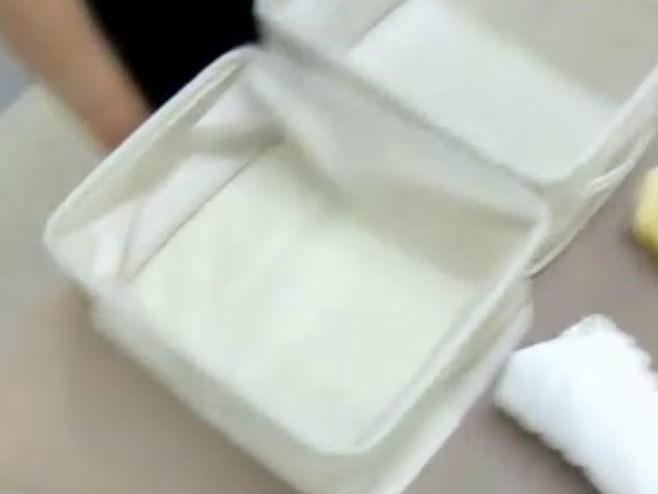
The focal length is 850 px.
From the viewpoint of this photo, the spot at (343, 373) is twenty-four inches away.
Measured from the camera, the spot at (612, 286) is twenty-six inches away.
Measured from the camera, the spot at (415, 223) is twenty-five inches away.
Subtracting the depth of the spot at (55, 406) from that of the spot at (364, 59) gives six inches.
